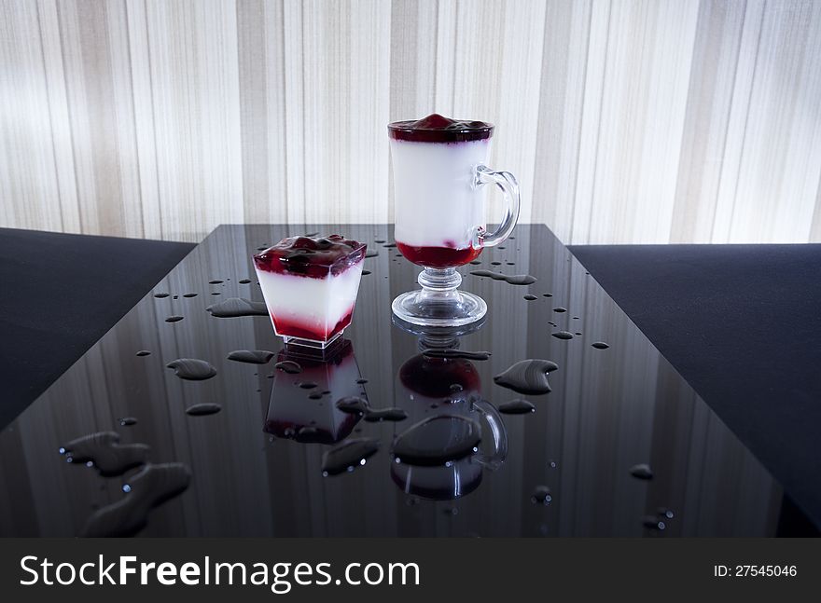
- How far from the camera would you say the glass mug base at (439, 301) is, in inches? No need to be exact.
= 33
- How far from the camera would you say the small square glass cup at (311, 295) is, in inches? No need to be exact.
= 29
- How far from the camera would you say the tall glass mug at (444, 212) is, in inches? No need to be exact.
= 31
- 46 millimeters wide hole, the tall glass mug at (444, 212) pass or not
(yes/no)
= no
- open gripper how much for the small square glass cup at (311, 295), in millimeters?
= 64
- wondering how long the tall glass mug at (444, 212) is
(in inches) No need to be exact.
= 6
